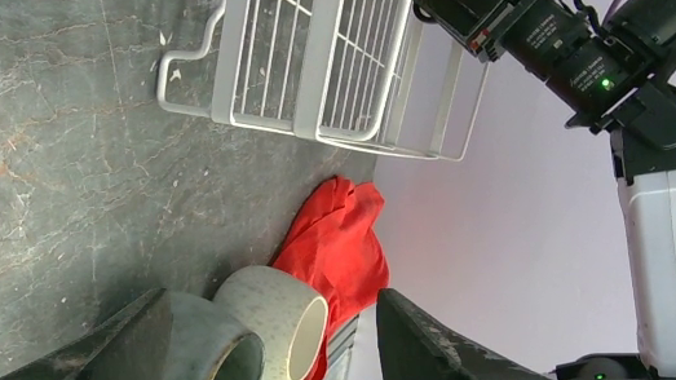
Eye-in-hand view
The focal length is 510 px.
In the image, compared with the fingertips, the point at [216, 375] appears lower.
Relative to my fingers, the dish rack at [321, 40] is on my right.
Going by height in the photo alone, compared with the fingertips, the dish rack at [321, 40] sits higher.
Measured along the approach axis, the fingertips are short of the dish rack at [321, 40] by 0.16m.
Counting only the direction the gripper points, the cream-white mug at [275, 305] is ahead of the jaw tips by 0.13m.
